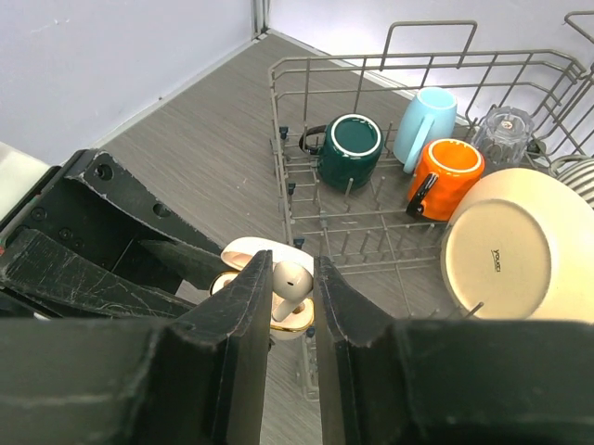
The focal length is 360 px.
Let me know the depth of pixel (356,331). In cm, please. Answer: About 7.4 cm
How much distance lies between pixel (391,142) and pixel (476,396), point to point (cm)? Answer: About 65.2 cm
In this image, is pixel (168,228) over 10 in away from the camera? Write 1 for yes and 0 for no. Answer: 0
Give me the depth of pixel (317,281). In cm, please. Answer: About 11.3 cm
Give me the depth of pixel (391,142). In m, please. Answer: About 0.645 m
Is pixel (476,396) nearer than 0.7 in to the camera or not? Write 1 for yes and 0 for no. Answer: 0
